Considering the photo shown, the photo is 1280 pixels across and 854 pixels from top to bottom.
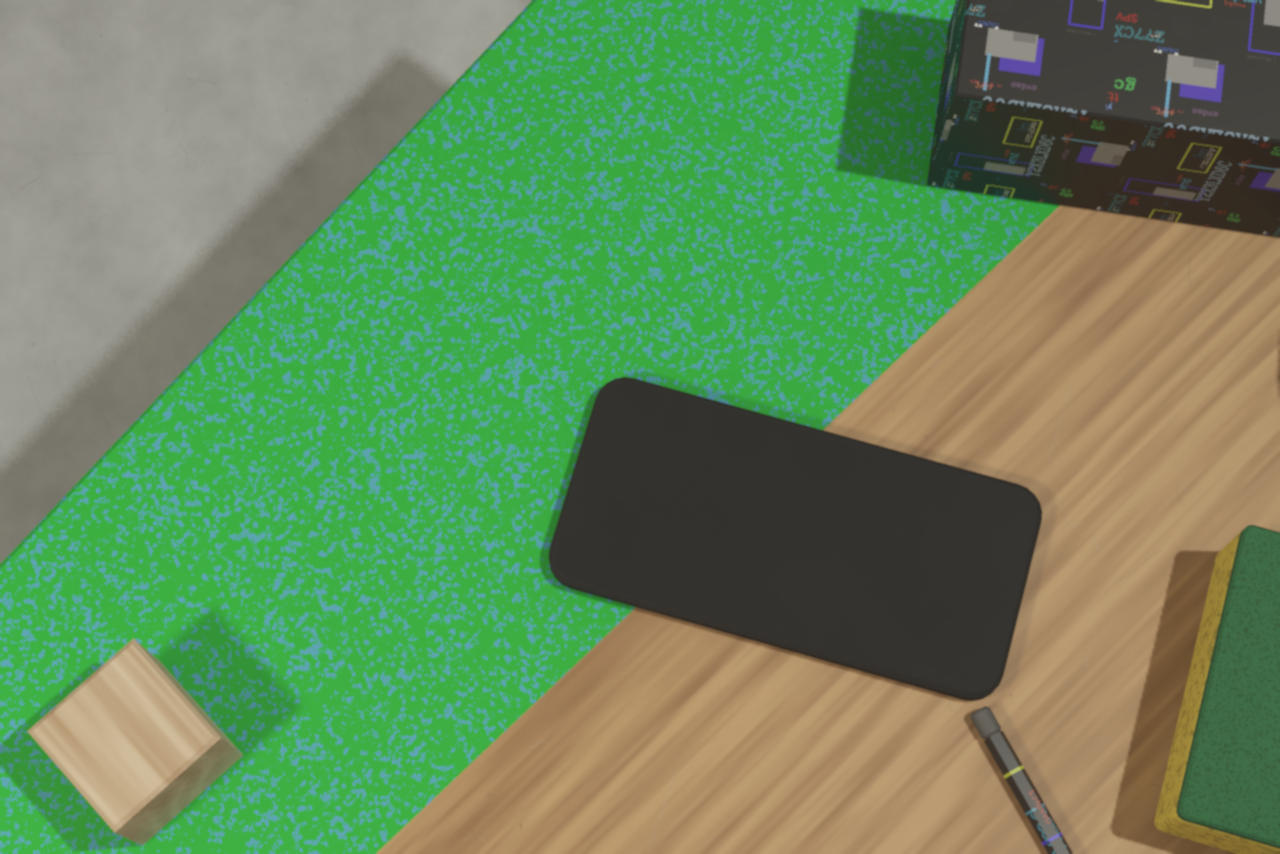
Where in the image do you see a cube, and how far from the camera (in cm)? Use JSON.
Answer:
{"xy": [135, 743], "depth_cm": 69.7}

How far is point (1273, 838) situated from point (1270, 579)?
8.0 cm

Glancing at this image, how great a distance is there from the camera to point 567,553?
2.452ft

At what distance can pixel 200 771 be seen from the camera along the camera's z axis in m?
0.712

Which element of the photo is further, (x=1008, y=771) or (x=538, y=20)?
(x=538, y=20)

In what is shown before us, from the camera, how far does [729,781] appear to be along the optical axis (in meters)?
0.735

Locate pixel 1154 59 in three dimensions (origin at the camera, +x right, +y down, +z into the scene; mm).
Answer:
(163, -116, 721)

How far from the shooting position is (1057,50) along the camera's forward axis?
722 millimetres

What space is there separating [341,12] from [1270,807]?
100.5 centimetres

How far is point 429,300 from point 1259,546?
0.286m

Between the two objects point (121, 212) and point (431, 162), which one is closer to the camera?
point (431, 162)

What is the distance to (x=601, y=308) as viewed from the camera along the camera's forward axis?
0.780m

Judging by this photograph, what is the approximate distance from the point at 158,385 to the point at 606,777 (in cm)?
79.5

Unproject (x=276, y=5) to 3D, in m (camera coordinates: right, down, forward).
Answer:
(-0.244, -0.283, 1.533)

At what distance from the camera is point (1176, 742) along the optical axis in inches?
28.71

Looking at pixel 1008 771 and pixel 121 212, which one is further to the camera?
pixel 121 212

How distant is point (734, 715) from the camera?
0.741 meters

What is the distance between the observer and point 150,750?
0.697m
